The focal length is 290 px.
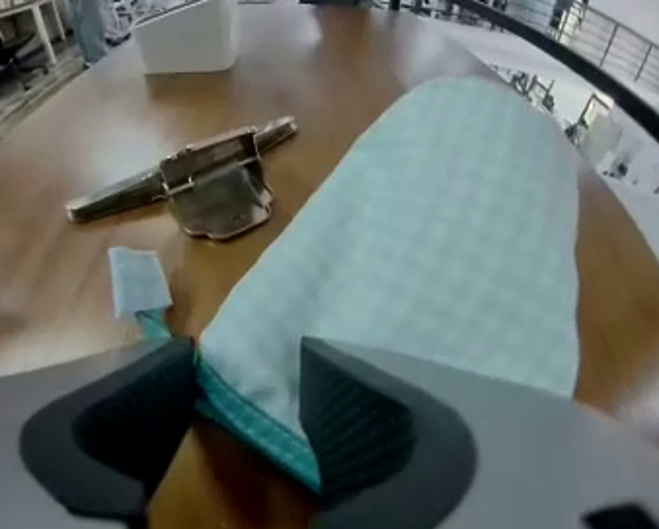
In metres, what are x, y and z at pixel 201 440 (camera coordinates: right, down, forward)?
(-0.046, 0.074, 0.108)

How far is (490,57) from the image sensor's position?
139.50 inches

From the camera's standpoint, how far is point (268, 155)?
0.645ft

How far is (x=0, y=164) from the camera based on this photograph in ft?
0.47

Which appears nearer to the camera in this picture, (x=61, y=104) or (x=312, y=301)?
(x=312, y=301)

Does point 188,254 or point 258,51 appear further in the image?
point 258,51

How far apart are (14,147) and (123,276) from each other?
0.754ft

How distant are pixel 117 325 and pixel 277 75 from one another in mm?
293

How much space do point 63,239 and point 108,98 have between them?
0.20 meters

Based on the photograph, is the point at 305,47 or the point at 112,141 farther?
the point at 305,47

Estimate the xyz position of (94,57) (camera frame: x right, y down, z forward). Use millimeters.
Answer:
(-1977, -1745, 1569)

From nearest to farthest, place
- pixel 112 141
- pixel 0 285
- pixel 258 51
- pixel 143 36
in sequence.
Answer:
1. pixel 0 285
2. pixel 112 141
3. pixel 143 36
4. pixel 258 51

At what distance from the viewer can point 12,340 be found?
0.10 m

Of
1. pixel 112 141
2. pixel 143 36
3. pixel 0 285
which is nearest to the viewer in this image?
pixel 0 285

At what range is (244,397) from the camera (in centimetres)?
10.6

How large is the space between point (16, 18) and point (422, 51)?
3.86 metres

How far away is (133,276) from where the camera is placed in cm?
11.5

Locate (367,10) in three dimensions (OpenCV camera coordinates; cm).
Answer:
(12.6, -57.0, 53.8)

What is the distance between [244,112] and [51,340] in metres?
0.22

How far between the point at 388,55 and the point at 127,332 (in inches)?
17.07

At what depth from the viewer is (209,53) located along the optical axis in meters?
0.25

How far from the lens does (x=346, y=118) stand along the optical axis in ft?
0.78

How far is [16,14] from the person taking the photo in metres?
1.11
